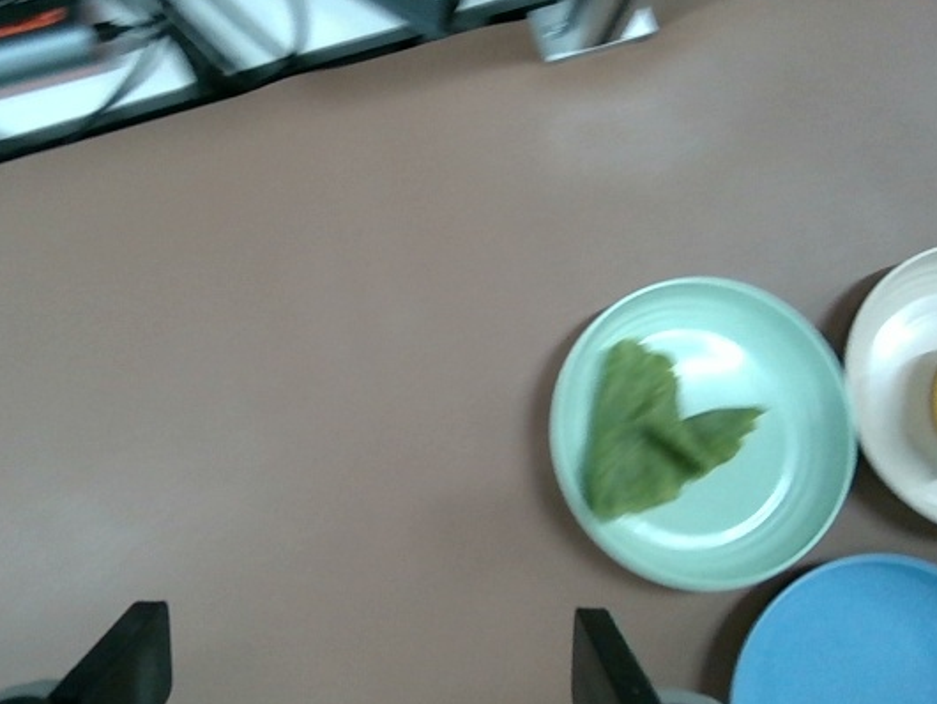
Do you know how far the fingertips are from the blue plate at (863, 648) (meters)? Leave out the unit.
0.420
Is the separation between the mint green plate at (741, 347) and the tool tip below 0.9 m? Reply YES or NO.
YES
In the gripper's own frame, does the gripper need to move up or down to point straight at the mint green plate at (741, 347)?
up
